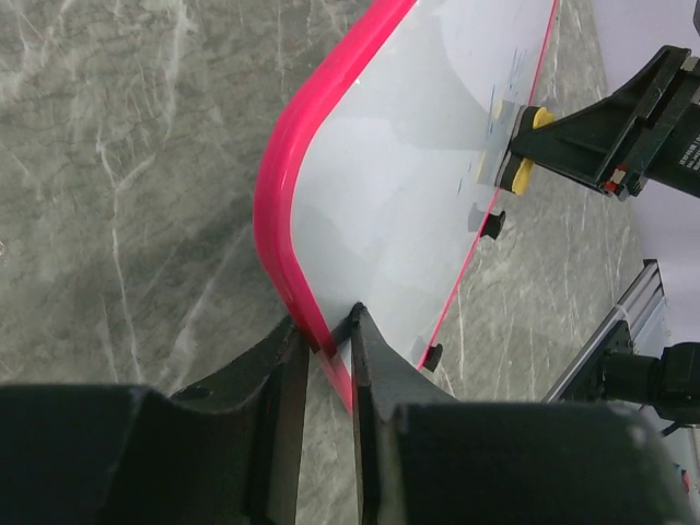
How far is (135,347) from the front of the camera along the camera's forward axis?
0.233 meters

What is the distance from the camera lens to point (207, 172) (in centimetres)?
26.1

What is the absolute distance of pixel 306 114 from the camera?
0.096 metres

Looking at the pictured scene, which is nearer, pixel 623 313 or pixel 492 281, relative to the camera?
pixel 492 281

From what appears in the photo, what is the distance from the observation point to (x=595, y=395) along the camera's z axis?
558 mm

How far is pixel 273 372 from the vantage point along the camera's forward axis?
0.288ft

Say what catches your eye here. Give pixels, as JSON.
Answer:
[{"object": "whiteboard", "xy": [416, 164]}]

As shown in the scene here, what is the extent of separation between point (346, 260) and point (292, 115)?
0.162ft

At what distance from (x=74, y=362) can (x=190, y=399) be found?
0.186m

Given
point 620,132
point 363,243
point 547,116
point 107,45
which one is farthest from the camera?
point 547,116

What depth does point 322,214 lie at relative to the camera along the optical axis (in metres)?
0.111

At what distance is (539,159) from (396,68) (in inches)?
10.44

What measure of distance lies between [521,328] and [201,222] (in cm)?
36.3

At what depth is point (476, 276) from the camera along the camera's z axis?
422 millimetres

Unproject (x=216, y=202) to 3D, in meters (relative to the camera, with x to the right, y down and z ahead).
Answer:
(-0.082, -0.039, 0.264)

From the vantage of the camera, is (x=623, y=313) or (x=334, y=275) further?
(x=623, y=313)

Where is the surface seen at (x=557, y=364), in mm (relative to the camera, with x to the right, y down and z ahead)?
(254, 121, 517)

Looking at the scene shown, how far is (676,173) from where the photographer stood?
0.297 meters
